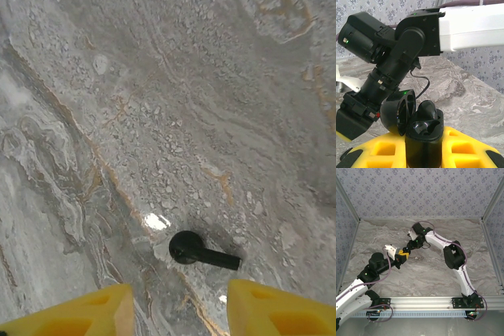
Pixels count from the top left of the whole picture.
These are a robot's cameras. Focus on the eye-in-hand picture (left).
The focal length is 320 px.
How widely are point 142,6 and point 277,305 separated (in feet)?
0.459

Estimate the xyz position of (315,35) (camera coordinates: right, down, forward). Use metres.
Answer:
(0.053, -0.048, 0.112)

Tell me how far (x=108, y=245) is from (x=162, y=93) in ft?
0.290

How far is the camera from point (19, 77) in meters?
0.207

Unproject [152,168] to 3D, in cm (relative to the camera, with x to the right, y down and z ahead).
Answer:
(-0.8, 0.0, 15.6)

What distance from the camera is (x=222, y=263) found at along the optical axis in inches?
5.13

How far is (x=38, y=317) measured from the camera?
0.070 m

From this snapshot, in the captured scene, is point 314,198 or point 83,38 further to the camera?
point 83,38

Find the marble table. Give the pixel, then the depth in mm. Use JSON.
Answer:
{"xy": [279, 104], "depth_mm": 120}

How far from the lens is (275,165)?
0.123 m

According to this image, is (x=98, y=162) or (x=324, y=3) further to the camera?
(x=98, y=162)

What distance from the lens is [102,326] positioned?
0.215ft

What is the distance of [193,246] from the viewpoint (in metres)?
0.136

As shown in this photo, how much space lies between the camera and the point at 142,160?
158 mm

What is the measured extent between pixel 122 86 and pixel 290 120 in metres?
0.085

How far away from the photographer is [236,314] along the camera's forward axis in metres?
0.079

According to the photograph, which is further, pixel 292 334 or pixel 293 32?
pixel 293 32

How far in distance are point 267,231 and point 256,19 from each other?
84 millimetres
